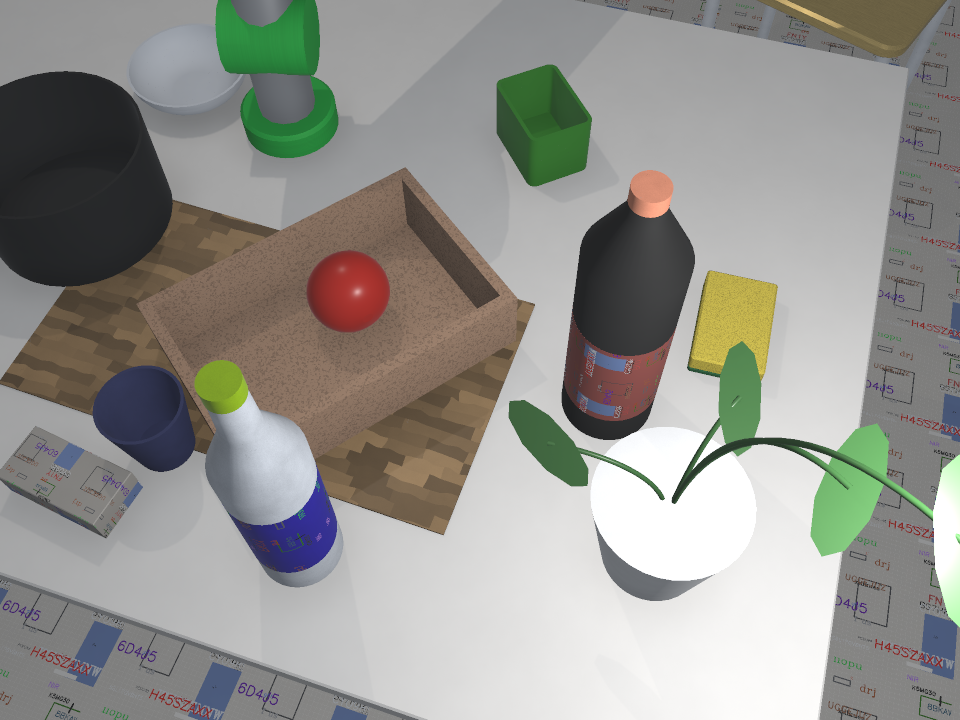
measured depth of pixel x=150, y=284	101 centimetres
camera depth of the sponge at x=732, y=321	94 centimetres
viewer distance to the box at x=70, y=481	86 centimetres
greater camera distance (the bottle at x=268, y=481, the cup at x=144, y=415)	the cup
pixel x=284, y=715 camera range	167 centimetres
